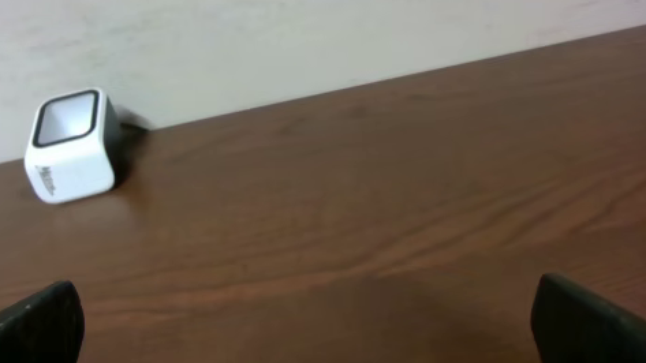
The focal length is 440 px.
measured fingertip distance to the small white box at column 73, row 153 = 44.8 centimeters
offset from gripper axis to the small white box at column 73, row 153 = 24.5 centimeters left, 11.8 centimeters down
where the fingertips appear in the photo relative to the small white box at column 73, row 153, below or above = below
